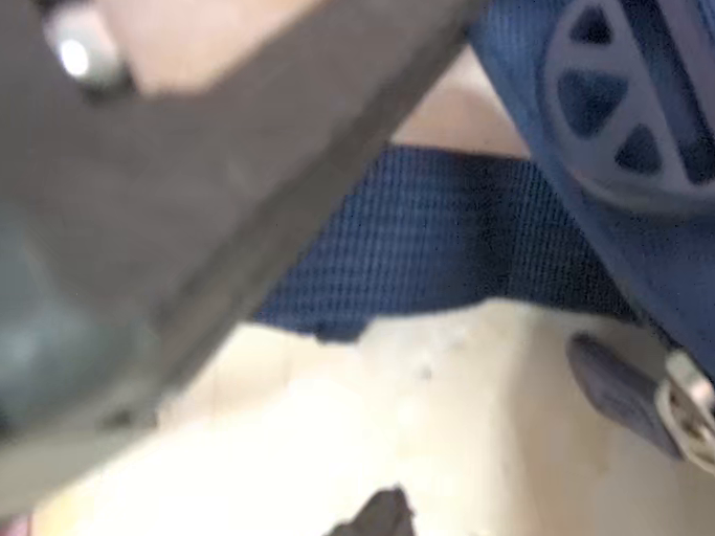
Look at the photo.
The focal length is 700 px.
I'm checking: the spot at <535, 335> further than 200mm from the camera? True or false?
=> false
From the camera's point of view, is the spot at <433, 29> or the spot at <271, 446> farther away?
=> the spot at <271, 446>
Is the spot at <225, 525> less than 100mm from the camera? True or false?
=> false
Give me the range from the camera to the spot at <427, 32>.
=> 76mm
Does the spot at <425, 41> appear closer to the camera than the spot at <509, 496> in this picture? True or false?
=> true
